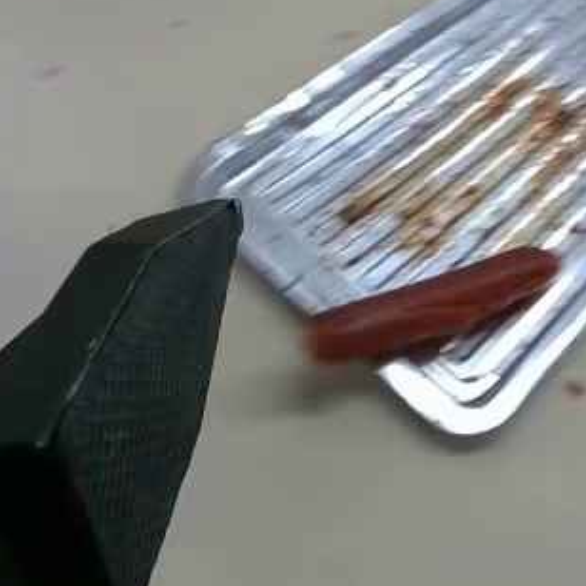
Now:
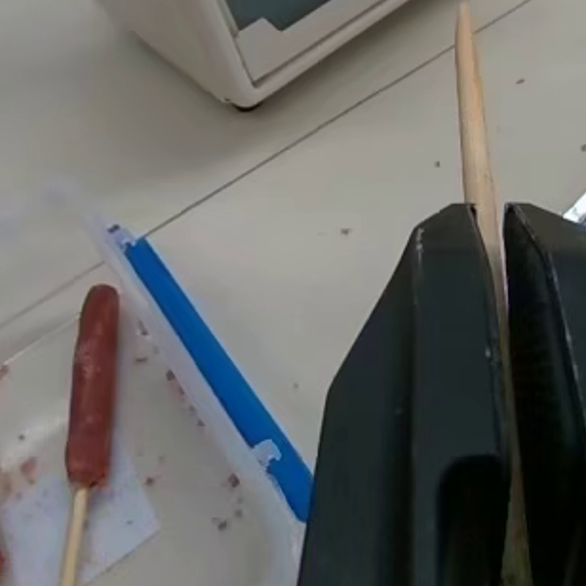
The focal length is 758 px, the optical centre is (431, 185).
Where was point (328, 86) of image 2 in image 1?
out of view
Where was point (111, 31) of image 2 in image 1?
out of view
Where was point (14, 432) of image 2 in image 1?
out of view
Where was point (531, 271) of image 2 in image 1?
on the gripper
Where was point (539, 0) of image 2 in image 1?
out of view
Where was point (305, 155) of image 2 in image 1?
out of view
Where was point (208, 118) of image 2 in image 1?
out of view
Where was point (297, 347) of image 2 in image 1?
out of view
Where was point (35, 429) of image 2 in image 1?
out of view
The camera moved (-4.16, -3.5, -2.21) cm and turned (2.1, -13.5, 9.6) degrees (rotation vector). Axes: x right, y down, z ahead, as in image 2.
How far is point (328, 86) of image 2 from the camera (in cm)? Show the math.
In image 1: out of view, so can't triangulate
Estimated depth ≈ 42.3 cm
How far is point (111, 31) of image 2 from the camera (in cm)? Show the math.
In image 1: out of view, so can't triangulate
Estimated depth ≈ 50.7 cm
